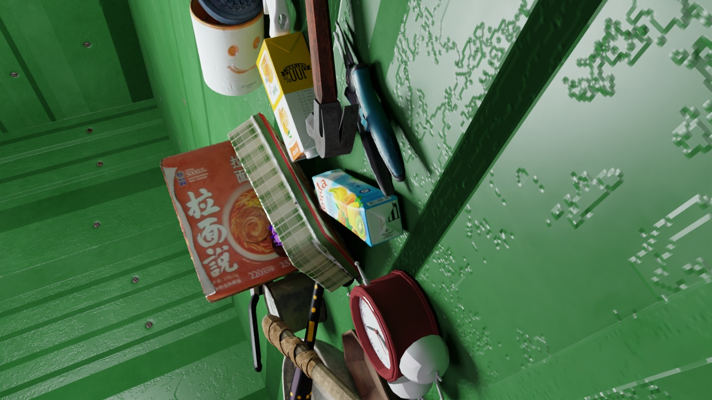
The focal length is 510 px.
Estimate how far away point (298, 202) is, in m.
0.560
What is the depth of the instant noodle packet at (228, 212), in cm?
78.0
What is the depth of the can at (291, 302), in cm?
81.8
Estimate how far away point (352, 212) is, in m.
0.457
